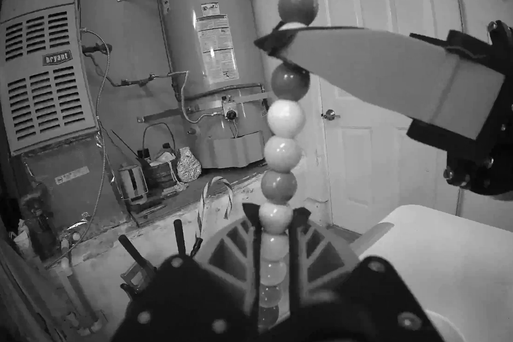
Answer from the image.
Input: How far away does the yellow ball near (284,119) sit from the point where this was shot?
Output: 3.7 inches
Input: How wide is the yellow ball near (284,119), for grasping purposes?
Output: 0.7 inches
